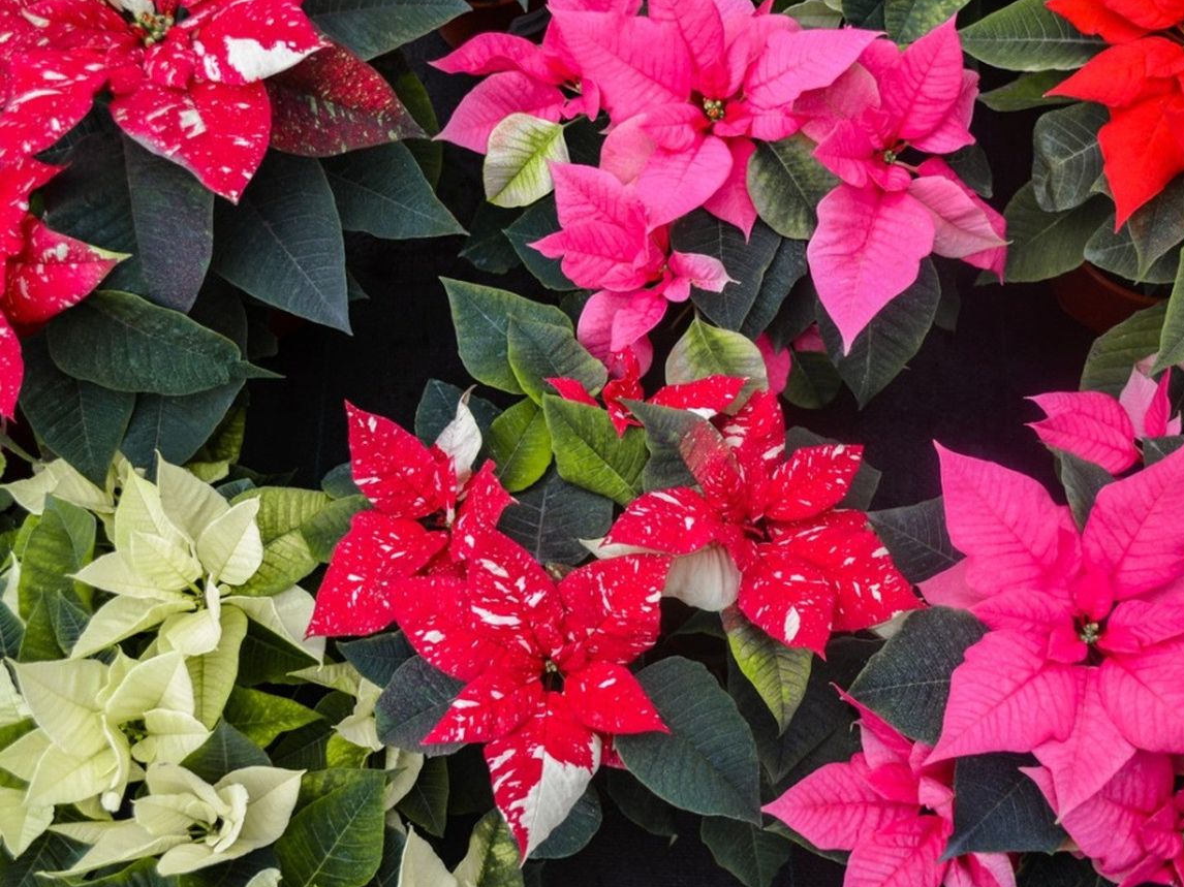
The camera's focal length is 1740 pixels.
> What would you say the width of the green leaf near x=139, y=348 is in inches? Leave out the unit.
2.5
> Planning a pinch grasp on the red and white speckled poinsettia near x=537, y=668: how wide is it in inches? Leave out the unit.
7.1
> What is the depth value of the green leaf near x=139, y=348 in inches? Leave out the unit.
48.3
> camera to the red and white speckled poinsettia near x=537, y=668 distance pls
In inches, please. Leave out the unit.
44.4
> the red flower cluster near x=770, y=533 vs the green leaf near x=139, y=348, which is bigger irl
red flower cluster
